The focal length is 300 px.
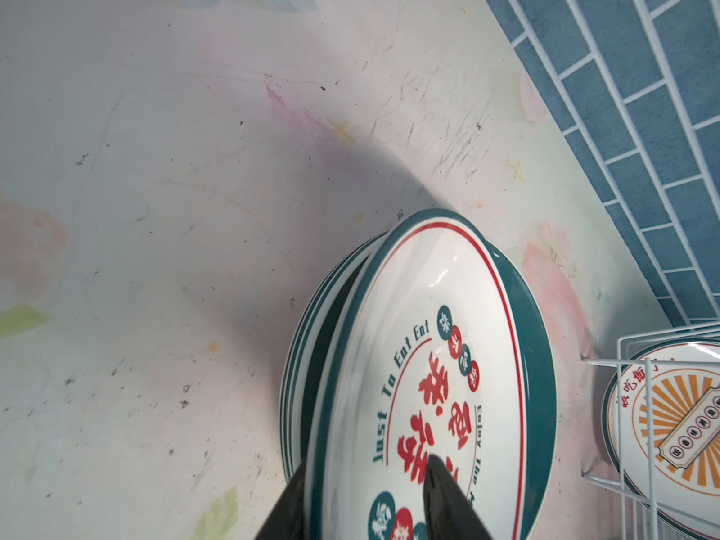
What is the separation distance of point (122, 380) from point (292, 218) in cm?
10.9

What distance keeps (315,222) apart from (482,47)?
26.2 centimetres

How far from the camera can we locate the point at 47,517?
11.2cm

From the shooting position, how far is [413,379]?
0.499ft

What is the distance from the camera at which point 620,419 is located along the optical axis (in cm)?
30.0

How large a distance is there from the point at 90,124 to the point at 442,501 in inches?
7.71

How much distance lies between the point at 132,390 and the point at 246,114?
0.469 ft

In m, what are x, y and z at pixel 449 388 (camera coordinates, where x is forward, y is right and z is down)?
(0.174, 0.053, 0.066)

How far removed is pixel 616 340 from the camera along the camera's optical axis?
375 mm

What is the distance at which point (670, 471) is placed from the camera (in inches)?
11.26

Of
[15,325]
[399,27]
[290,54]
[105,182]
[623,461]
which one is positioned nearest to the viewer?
[15,325]

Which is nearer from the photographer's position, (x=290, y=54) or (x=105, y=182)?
(x=105, y=182)

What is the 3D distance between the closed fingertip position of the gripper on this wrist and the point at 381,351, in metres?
0.053

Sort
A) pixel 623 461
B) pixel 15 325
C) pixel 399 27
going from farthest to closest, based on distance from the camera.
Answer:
pixel 623 461, pixel 399 27, pixel 15 325

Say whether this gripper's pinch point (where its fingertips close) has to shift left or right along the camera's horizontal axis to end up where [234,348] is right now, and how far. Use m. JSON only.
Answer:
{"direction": "left", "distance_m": 0.066}

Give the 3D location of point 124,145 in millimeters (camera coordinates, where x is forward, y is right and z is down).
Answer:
(148, -108, -53)

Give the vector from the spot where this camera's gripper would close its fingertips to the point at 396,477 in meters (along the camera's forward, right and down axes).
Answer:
(0.040, 0.015, 0.029)

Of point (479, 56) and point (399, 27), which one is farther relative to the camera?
point (479, 56)

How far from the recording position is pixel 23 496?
111 mm

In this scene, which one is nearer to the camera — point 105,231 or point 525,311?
point 105,231

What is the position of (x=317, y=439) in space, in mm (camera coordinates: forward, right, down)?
(77, -11, 42)

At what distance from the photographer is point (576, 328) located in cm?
32.9

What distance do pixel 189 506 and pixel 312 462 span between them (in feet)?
0.338

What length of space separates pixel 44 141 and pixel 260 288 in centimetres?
10.2

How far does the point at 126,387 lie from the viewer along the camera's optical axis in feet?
0.430

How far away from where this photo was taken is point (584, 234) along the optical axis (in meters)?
0.368

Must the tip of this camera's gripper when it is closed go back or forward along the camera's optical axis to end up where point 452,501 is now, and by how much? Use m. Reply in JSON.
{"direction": "back", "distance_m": 0.018}
